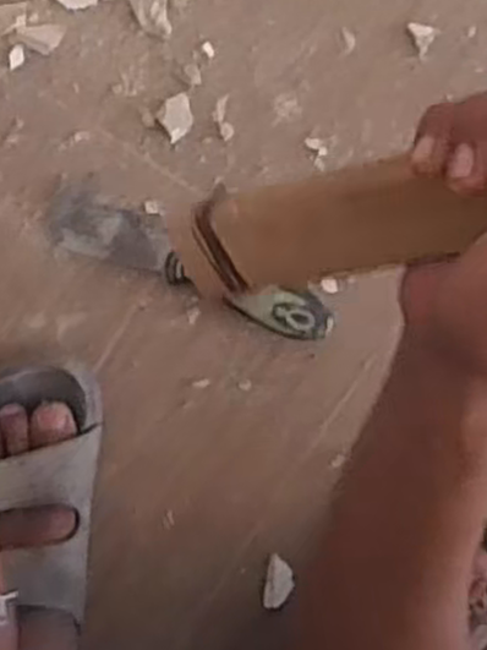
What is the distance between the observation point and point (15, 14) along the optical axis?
55.2 centimetres

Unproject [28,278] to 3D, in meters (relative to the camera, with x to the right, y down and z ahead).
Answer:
(-0.137, -0.030, 0.590)

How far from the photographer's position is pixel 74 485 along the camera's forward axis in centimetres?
58.1

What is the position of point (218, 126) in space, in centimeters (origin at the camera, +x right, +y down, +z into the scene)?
(-1.6, -12.4, 58.1)

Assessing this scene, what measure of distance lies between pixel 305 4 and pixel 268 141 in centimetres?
8.7

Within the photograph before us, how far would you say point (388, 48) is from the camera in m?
0.585

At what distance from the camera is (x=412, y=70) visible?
1.926ft

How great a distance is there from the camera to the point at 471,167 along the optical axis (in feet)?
0.920

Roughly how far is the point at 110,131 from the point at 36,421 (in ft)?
0.611

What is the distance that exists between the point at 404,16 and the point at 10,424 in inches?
13.83

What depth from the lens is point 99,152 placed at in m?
0.579

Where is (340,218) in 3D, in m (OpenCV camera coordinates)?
(0.034, -0.037, 0.328)

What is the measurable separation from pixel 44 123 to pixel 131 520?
266mm

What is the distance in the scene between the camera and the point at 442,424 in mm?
320

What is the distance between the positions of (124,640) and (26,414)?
171mm

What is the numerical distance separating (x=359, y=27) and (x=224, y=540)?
0.343 meters

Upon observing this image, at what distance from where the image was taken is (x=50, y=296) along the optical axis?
0.594 meters

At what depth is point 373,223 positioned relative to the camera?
32.2 centimetres
